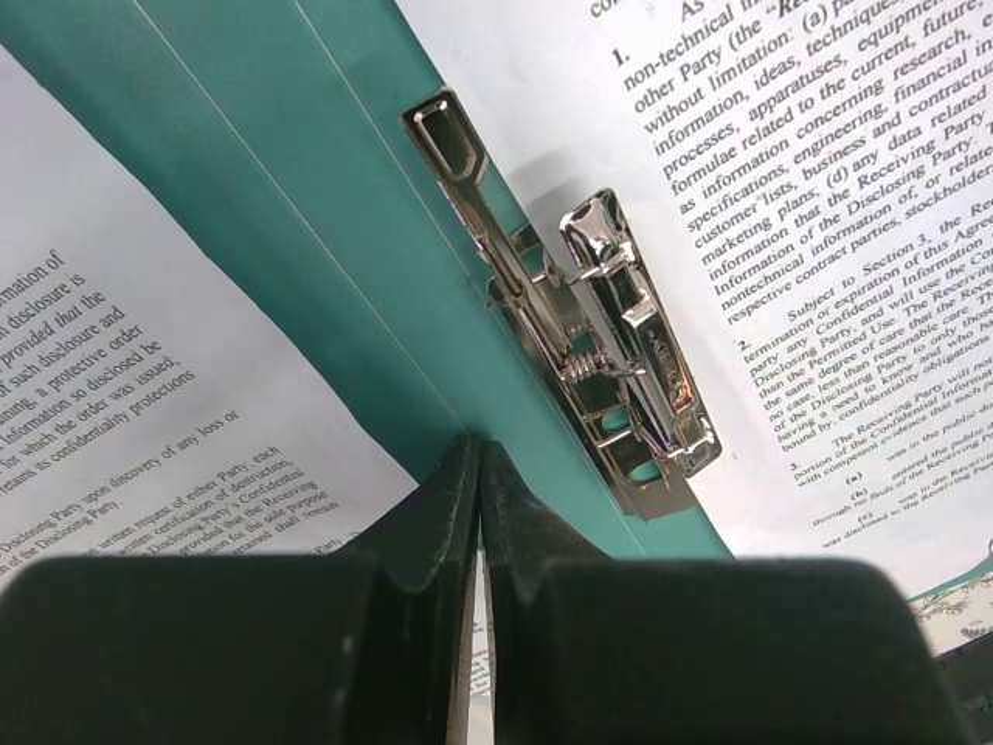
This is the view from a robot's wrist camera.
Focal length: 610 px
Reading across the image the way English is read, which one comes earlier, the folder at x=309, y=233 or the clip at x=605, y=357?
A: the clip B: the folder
B
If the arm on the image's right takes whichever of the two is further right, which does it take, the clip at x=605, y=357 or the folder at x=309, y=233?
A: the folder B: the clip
B
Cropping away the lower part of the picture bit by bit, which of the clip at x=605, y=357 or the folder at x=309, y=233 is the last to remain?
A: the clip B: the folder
B
